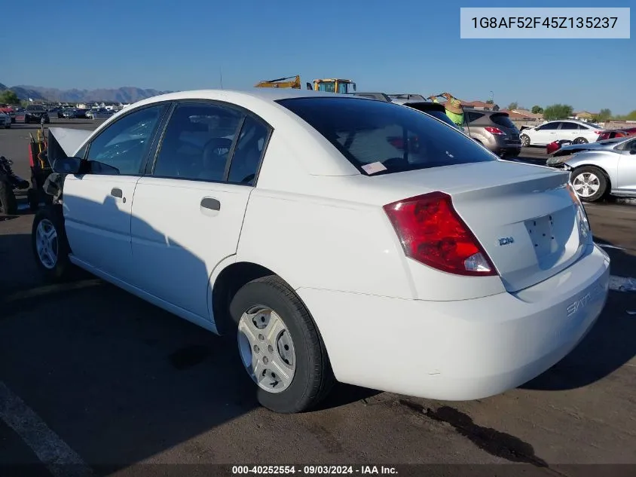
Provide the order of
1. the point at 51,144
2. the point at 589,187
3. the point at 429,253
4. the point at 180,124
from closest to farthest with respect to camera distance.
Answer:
the point at 429,253
the point at 180,124
the point at 51,144
the point at 589,187

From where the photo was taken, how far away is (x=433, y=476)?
235 centimetres

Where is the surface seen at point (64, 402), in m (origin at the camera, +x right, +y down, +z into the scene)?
(-1.40, 0.91, 2.93)

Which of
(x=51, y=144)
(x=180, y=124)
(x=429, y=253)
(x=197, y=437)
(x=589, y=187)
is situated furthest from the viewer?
(x=589, y=187)

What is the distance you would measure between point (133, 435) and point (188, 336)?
46.2 inches

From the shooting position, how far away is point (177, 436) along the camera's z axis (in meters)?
2.64

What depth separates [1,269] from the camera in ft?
17.3

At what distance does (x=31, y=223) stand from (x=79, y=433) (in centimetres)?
553

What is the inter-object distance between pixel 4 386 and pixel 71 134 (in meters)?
3.67

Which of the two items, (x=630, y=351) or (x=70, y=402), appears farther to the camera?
(x=630, y=351)

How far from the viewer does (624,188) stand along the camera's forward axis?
9645 millimetres

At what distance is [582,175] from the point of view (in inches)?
396

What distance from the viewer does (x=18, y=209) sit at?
8308mm

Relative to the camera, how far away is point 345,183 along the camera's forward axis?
7.95 ft

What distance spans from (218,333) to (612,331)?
2.79m

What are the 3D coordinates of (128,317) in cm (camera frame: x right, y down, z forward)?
(-146, 61, 409)

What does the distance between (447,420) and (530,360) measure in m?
0.71

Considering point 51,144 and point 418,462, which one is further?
point 51,144

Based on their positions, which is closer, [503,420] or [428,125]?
[503,420]

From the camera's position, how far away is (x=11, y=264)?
214 inches

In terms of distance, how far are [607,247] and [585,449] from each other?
171 inches

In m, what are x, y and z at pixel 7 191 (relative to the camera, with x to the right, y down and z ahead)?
(-4.54, -0.70, 7.78)

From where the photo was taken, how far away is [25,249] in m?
6.01
